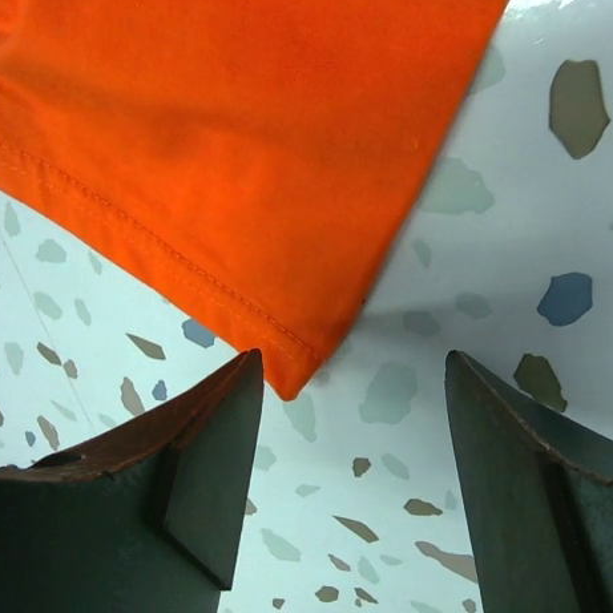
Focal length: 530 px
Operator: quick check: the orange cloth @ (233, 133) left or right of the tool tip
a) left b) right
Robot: a
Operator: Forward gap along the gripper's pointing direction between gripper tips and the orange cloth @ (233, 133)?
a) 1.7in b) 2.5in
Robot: a
